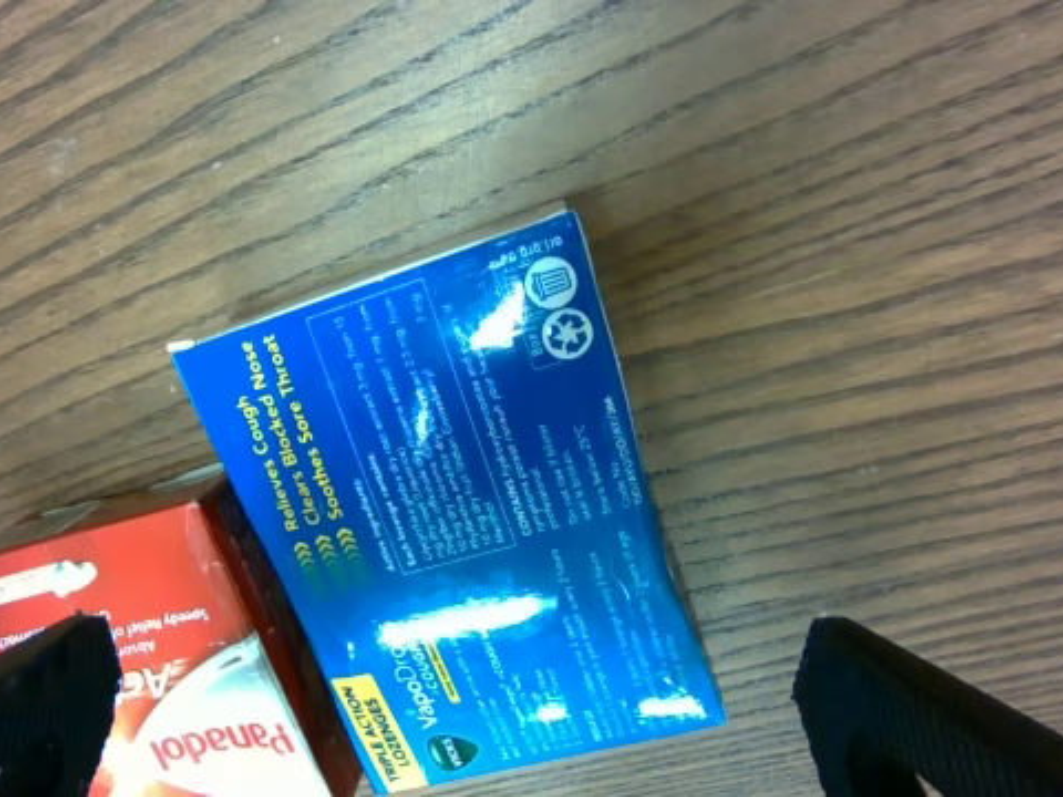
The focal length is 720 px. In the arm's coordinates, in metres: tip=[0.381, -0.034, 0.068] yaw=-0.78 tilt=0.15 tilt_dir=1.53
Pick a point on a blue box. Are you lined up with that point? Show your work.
Blue box: pixel (455, 499)
Where the gripper would land: (472, 509)
Gap right in the picture ≈ -0.003 m
Gap up in the picture ≈ 0.001 m
Picture right, in the arm's axes = (cos(yaw), sin(yaw)) = (cos(-0.78), sin(-0.78)) = (0.711, -0.703)
Picture up, in the arm's axes = (-sin(yaw), cos(yaw)) = (0.703, 0.711)
Move = gap right × picture right + gap up × picture up = -0.003 × (0.711, -0.703) + 0.001 × (0.703, 0.711) = (-0.001, 0.003) m
Goal = tip + move = (0.381, -0.034) + (-0.001, 0.003) = (0.380, -0.031) m
Length of the move = √((-0.001)² + 0.003²) = 0.003 m
Lined up (within 0.02 m)? 0.003 < 0.02, so yes
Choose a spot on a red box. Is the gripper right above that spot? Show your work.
Red box: pixel (156, 663)
Where the gripper would land: (472, 509)
Gap right in the picture ≈ -0.070 m
Gap up in the picture ≈ -0.044 m
Picture right, in the arm's axes = (cos(yaw), sin(yaw)) = (cos(-0.78), sin(-0.78)) = (0.711, -0.703)
Picture up, in the arm's axes = (-sin(yaw), cos(yaw)) = (0.703, 0.711)
Move = gap right × picture right + gap up × picture up = -0.070 × (0.711, -0.703) + (-0.044) × (0.703, 0.711) = (-0.081, 0.018) m
Goal = tip + move = (0.381, -0.034) + (-0.081, 0.018) = (0.300, -0.016) m
Length of the move = √((-0.081)² + 0.018²) = 0.083 m
Lined up (within 0.02 m)? 0.083 ≥ 0.02, so no
